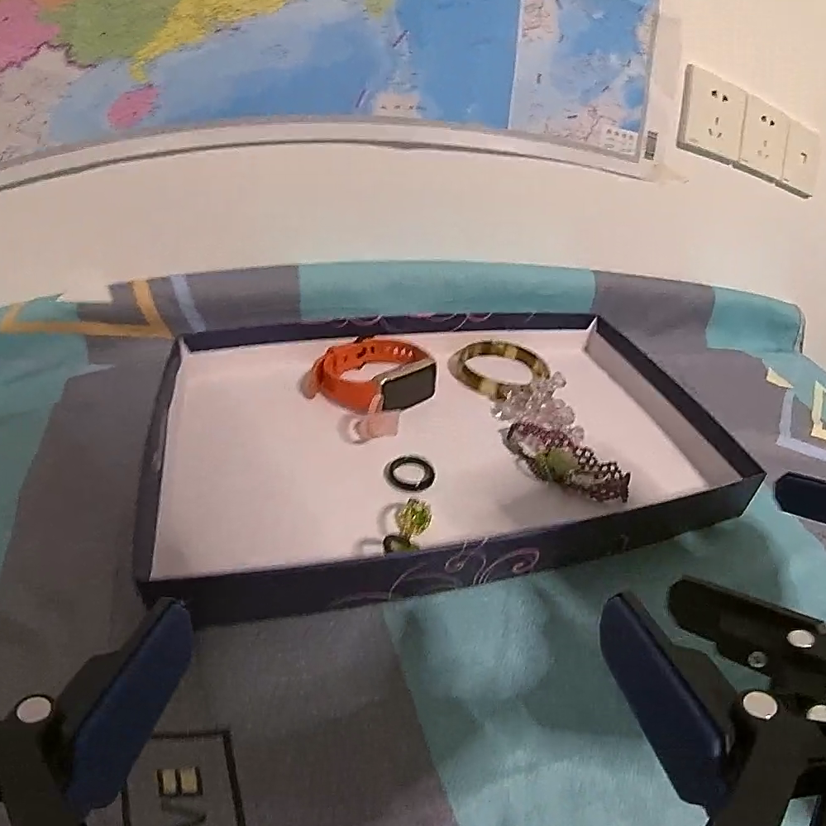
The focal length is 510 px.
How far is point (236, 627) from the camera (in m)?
0.18
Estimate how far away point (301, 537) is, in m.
0.21
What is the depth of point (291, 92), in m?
0.28
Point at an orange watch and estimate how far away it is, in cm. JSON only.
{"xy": [402, 386], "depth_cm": 27.5}
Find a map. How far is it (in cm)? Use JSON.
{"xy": [508, 43], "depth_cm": 28.3}
